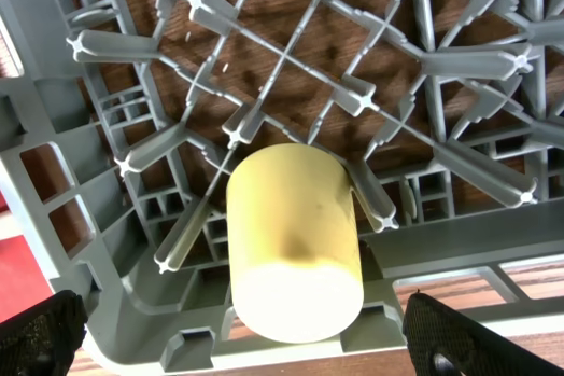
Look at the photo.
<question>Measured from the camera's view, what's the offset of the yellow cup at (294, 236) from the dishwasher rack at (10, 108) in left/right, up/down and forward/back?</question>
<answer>138 mm right, 60 mm down and 24 mm back.</answer>
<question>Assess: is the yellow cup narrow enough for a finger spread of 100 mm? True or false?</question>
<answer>True.</answer>
